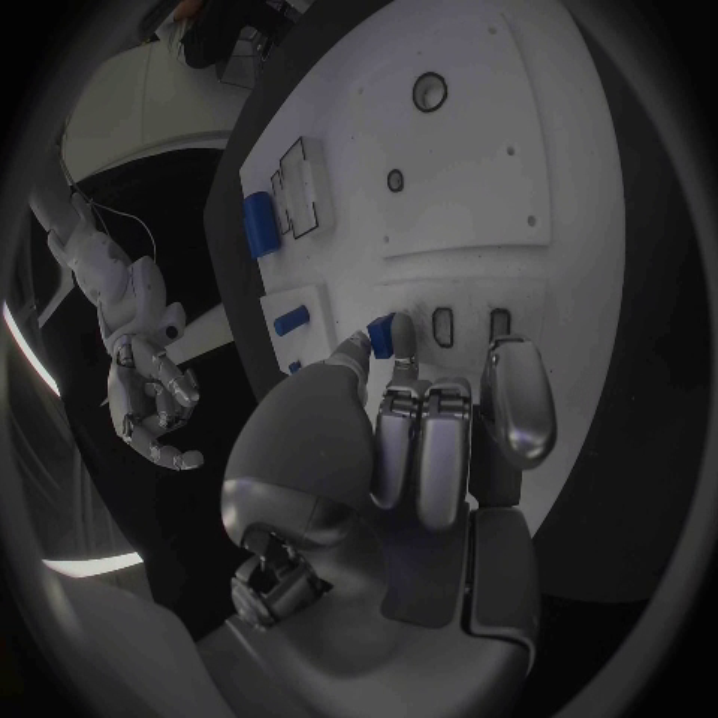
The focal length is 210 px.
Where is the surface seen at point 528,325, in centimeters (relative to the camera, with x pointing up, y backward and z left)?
(1.6, -9.2, -9.3)

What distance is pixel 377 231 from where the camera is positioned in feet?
0.437

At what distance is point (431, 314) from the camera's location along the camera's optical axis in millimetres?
132

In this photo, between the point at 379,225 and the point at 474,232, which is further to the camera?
the point at 379,225

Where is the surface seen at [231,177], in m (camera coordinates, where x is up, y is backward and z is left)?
(0.261, -0.263, 0.233)

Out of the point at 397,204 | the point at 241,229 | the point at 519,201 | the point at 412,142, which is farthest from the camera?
the point at 241,229

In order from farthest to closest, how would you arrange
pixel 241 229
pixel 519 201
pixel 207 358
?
pixel 207 358 > pixel 241 229 > pixel 519 201

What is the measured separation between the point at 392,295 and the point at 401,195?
5.7 centimetres

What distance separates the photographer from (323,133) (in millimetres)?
131

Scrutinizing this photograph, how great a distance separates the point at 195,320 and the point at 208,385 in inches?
15.90

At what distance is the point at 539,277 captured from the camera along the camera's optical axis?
0.084 metres

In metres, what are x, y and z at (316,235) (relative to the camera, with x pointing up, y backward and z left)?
(0.098, -0.184, 0.045)

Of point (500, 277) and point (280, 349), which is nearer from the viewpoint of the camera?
point (500, 277)

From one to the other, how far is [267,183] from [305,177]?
102 millimetres

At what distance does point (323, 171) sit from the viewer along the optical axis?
0.144m

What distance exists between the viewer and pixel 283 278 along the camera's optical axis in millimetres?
249

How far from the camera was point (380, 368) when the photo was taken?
0.643 ft

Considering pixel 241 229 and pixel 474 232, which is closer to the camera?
pixel 474 232

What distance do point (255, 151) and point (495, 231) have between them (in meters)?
0.284

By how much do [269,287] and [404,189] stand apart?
23.9cm

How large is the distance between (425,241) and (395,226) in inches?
0.89

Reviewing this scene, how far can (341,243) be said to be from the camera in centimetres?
16.8

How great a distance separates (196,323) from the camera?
48.31 inches
